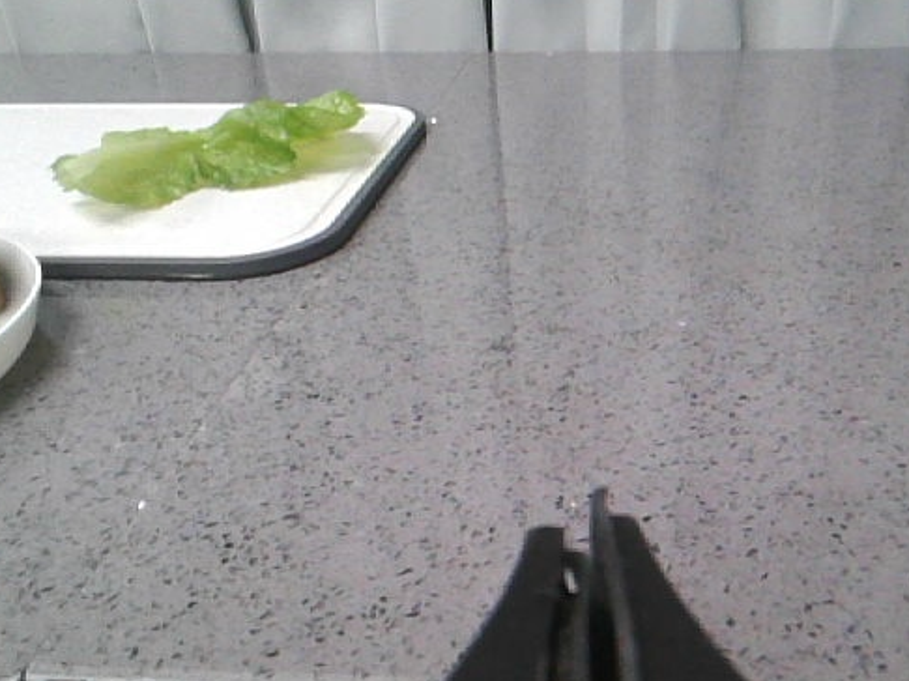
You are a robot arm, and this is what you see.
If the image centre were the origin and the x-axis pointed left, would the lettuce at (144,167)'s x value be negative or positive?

Positive

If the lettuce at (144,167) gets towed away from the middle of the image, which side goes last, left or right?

Right

